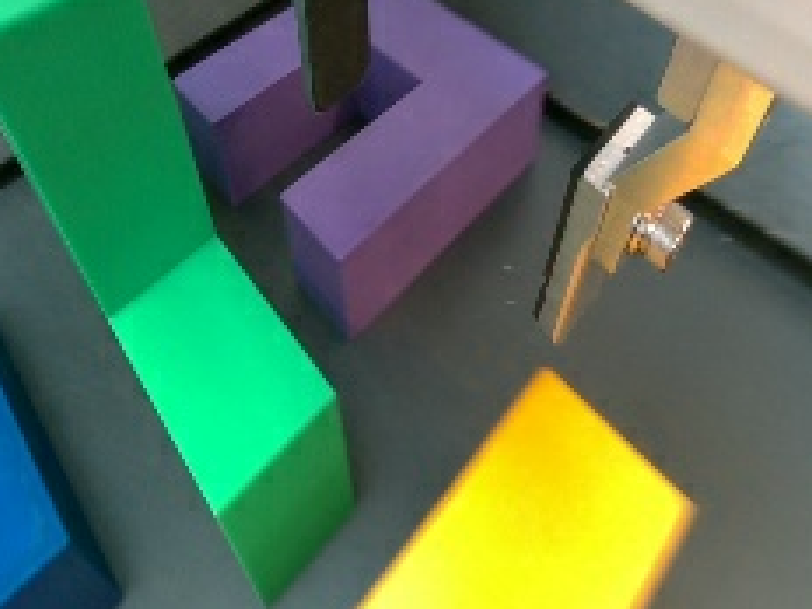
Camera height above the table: 5.7 inches
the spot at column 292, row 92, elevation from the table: 0.9 inches
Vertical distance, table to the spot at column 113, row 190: 2.7 inches
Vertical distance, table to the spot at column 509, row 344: 0.0 inches
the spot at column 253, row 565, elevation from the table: 0.8 inches
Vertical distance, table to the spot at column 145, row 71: 3.3 inches
